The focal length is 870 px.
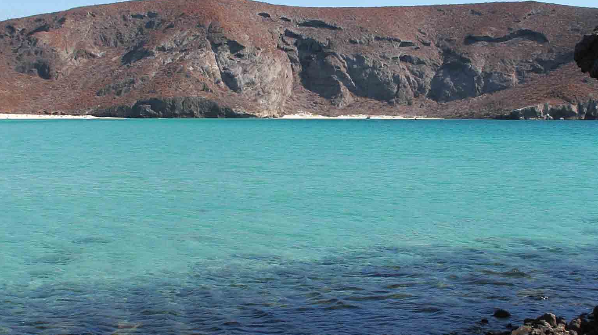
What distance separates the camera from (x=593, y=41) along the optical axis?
13120 millimetres

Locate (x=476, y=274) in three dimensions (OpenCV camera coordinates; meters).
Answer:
(3.47, 2.11, 16.90)

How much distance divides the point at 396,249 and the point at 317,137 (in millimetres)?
58820

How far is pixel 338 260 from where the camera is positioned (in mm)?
18421

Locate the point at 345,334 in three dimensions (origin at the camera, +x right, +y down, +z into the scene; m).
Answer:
(0.67, 2.41, 12.50)

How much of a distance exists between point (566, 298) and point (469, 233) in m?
7.32

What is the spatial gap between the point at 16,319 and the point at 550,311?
8436 mm

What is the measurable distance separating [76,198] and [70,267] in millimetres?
12473

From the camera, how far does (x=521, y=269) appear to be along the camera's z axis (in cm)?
1744

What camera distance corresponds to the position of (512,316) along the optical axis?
1344 centimetres

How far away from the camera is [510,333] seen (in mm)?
11418

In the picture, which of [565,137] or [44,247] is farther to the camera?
[565,137]

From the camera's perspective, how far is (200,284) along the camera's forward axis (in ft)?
53.2

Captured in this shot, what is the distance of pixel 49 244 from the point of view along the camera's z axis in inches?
810

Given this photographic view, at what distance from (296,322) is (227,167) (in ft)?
97.8

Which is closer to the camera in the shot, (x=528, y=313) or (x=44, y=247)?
(x=528, y=313)

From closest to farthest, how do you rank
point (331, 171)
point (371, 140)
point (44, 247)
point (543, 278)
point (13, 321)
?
point (13, 321)
point (543, 278)
point (44, 247)
point (331, 171)
point (371, 140)

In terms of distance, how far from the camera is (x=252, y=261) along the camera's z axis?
18396 mm

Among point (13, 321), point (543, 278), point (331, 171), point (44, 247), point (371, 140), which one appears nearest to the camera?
point (13, 321)

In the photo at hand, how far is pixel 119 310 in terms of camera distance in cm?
1413

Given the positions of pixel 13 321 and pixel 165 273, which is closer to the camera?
pixel 13 321

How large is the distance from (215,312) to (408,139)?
204 feet

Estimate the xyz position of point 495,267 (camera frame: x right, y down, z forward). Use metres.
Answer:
(4.02, 2.04, 17.68)
